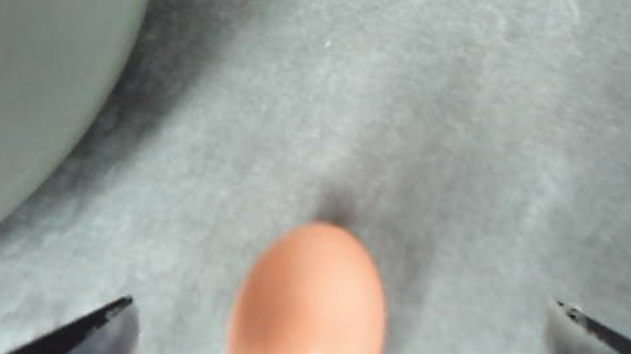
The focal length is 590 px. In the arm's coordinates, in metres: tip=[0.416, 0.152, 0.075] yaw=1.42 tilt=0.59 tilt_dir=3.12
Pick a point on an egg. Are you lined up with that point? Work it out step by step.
Egg: pixel (307, 332)
Where the gripper would land: (360, 315)
Offset right in the image ≈ -0.014 m
Offset up in the image ≈ -0.004 m
Image right, in the arm's axes = (cos(yaw), sin(yaw)) = (cos(1.42), sin(1.42)) = (0.150, 0.989)
Image up, in the arm's axes = (-sin(yaw), cos(yaw)) = (-0.989, 0.150)
Move = offset right × image right + offset up × image up = -0.014 × (0.150, 0.989) + (-0.004) × (-0.989, 0.150) = (0.002, -0.014) m
Goal = tip + move = (0.416, 0.152) + (0.002, -0.014) = (0.418, 0.138) m
Length of the move = √(0.002² + (-0.014)²) = 0.014 m
Lined up (within 0.02 m)? 0.014 < 0.02, so yes
